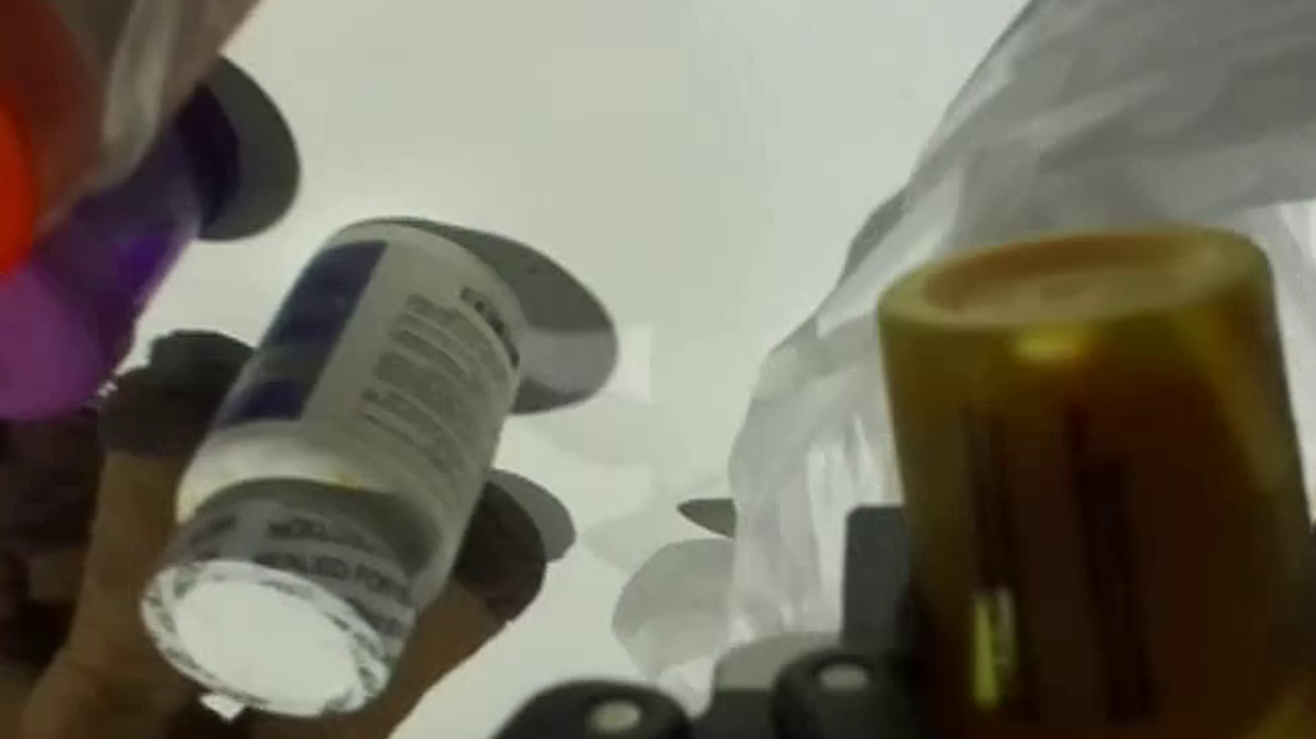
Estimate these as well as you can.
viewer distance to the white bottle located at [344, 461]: 24.3 centimetres.
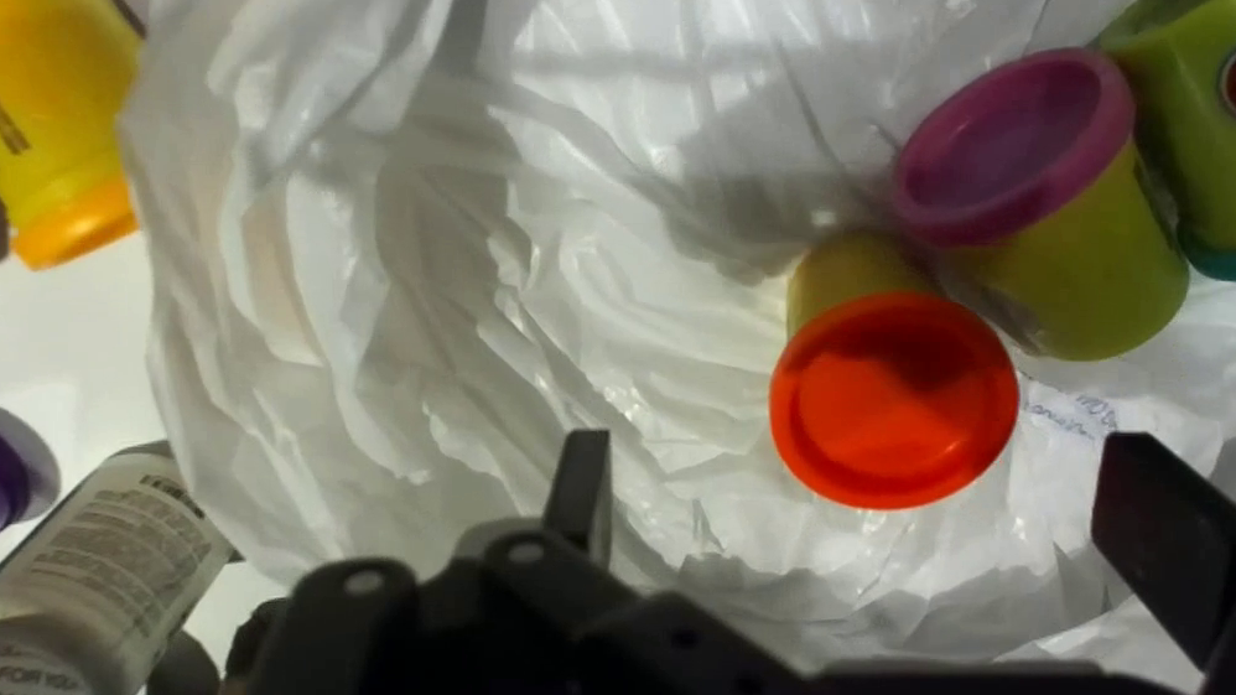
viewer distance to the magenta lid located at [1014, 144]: 19.2 centimetres.
